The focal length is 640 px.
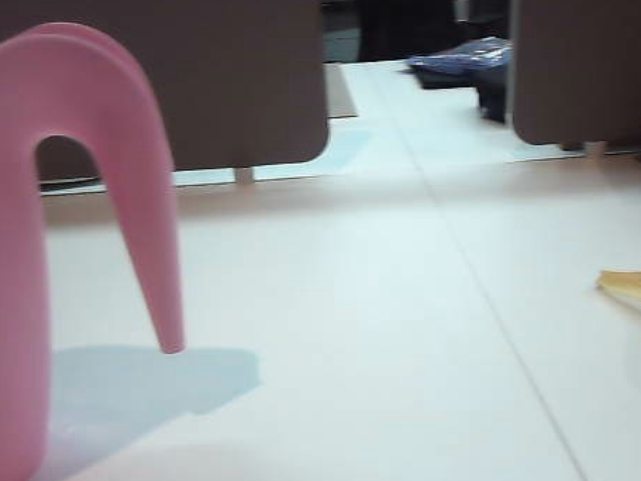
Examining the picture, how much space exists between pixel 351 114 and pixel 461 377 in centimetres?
67.2

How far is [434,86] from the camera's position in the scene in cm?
115.6

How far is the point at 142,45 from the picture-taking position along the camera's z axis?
672mm

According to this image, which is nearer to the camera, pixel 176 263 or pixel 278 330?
pixel 176 263

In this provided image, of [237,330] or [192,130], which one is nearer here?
[237,330]

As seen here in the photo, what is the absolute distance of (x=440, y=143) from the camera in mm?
840

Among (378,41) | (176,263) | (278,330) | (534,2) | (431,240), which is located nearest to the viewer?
(176,263)

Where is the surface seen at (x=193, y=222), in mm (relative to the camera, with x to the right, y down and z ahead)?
(-127, -18, 648)

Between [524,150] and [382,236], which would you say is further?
[524,150]

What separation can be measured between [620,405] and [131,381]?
0.294m

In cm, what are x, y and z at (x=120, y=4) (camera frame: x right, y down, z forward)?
(-19.7, -23.1, 65.5)

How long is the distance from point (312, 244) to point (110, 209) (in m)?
0.246

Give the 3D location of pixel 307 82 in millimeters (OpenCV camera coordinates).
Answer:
(-13, -168, 694)

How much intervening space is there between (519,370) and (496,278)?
0.121 metres

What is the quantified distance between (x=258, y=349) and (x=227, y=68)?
36.2cm

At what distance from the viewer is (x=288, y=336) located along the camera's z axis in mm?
443

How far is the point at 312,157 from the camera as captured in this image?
0.731 meters

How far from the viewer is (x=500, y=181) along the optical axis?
698 millimetres

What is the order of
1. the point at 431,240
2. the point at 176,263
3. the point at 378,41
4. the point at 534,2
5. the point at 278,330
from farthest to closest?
1. the point at 378,41
2. the point at 534,2
3. the point at 431,240
4. the point at 278,330
5. the point at 176,263

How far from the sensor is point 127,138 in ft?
0.906

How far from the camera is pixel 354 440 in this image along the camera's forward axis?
1.124 feet

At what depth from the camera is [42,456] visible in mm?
346

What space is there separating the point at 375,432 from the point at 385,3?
2708 mm
